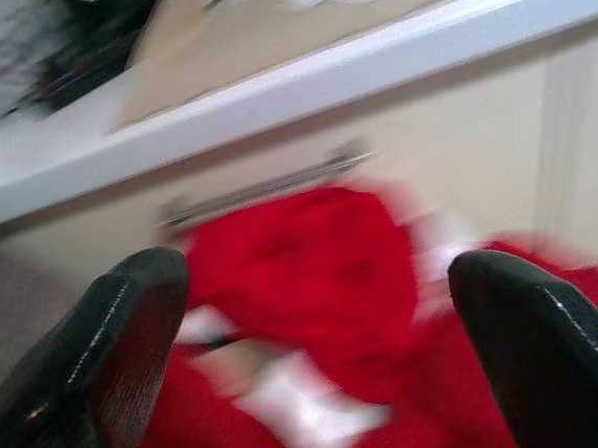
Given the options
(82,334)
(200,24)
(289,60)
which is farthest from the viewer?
(200,24)

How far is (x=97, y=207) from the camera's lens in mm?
426

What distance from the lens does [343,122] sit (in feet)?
1.226

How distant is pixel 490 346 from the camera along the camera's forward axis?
0.286 ft

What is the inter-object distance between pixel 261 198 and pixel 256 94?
98mm

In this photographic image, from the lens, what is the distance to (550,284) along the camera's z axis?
0.241ft

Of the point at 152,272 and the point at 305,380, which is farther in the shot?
the point at 305,380

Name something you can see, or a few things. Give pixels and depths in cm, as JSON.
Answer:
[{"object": "red garment", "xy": [307, 288], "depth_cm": 29.4}]

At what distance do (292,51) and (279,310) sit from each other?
8.56 inches

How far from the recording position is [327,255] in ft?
1.002

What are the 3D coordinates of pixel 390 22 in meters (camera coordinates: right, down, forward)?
(0.073, -0.161, 0.342)

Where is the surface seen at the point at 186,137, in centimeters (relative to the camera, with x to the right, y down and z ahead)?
(-9.7, -7.4, 36.6)

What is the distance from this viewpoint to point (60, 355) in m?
0.060

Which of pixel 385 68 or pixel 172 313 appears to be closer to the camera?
pixel 172 313

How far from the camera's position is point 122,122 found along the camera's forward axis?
391 mm

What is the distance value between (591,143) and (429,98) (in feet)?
0.585

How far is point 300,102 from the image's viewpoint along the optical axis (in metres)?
0.350

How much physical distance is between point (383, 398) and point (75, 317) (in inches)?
9.25
